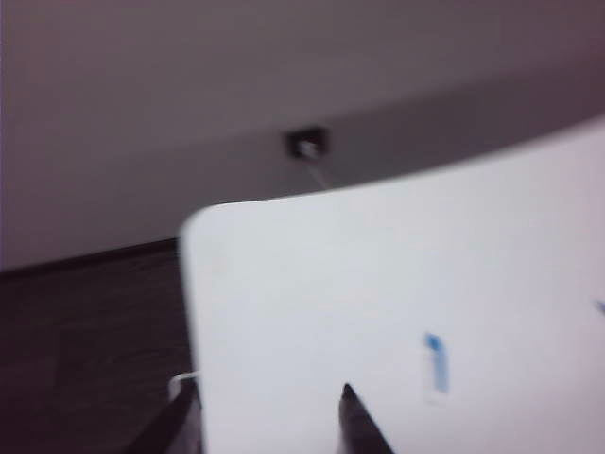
The spot at <80, 282> lies at roughly 1245 mm from the camera.
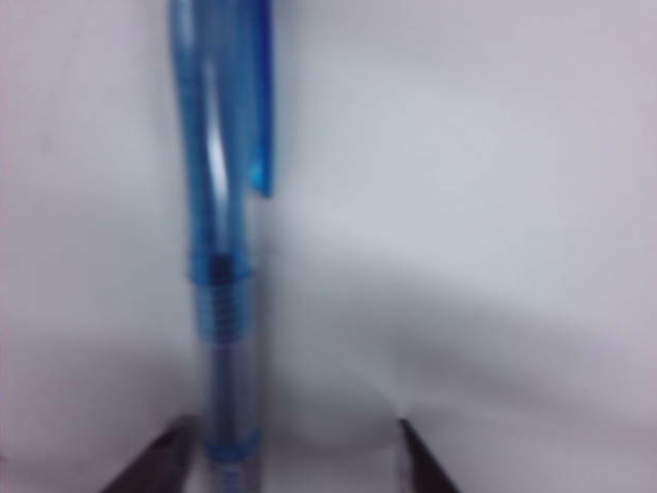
The spot at <293, 188> lies at roughly 86 mm from the camera.
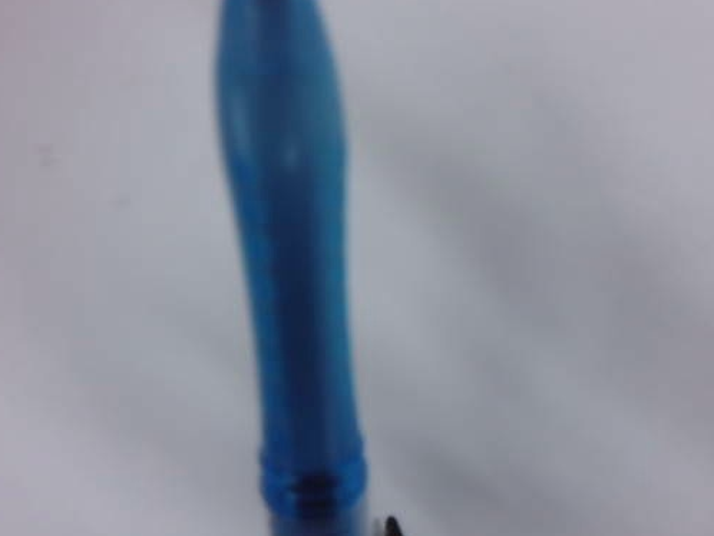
The spot at <463, 399> lies at roughly 138 mm from the camera.
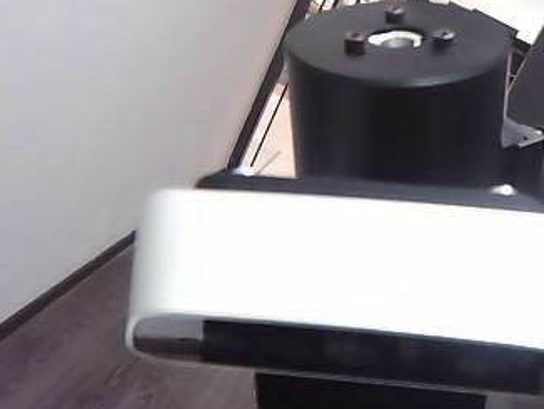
The spot at <50, 344> lies at roughly 1996 mm from the camera.
